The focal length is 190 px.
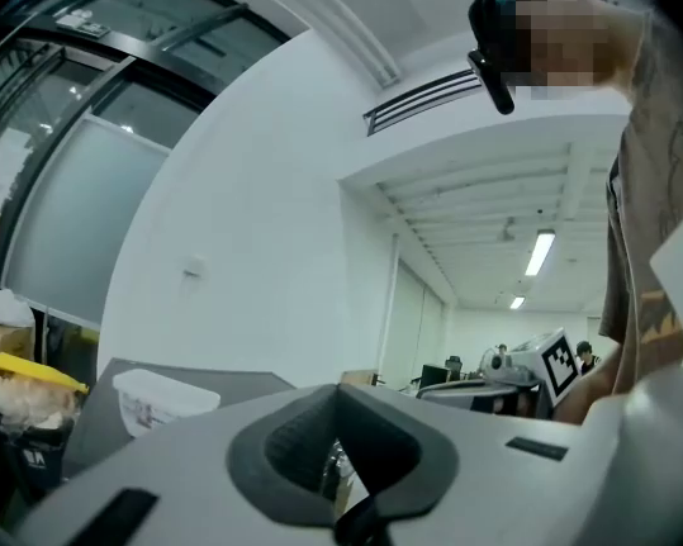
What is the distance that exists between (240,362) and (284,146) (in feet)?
4.848

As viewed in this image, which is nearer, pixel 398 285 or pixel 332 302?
pixel 332 302

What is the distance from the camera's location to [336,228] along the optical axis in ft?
5.261

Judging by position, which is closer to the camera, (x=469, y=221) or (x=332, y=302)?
(x=332, y=302)

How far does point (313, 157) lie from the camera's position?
1.443m

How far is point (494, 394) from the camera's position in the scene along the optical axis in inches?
5.50

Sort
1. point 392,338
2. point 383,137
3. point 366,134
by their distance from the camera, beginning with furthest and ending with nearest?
point 392,338
point 366,134
point 383,137

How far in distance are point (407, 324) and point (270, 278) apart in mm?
2563

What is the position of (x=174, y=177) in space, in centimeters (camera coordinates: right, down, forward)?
(-83.8, -50.8, 73.8)

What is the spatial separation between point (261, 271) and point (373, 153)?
129.3 cm

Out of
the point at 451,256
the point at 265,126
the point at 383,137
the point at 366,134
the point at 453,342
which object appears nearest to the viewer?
the point at 265,126

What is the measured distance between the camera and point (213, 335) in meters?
0.858

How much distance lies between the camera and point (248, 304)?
101.9cm

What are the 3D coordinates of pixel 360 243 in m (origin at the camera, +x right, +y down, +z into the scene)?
(0.185, -0.285, 1.856)

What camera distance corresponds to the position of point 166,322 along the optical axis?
69.8 centimetres

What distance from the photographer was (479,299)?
402.4 cm

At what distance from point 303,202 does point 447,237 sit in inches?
85.74

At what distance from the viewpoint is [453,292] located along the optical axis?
4.518 meters

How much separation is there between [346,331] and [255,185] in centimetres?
132.6

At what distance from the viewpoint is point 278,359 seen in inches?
44.13

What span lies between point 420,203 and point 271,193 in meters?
1.653

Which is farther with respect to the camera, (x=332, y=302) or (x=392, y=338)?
(x=392, y=338)

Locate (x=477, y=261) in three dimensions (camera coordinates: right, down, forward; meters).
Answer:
(2.339, -0.236, 2.950)
